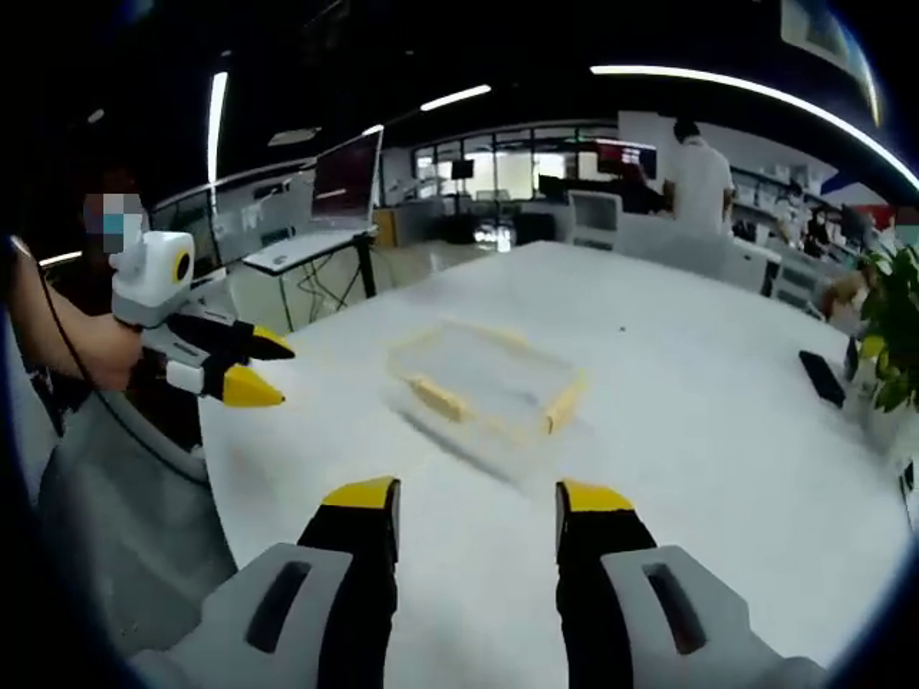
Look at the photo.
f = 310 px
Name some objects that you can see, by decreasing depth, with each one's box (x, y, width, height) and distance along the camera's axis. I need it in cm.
computer monitor: [538, 174, 31, 27], 449.7 cm
computer monitor: [451, 159, 23, 20], 439.5 cm
computer monitor: [596, 141, 62, 40], 246.0 cm
white office chair: [564, 189, 59, 62], 190.6 cm
computer monitor: [312, 132, 70, 89], 64.1 cm
white desk: [243, 225, 133, 107], 54.1 cm

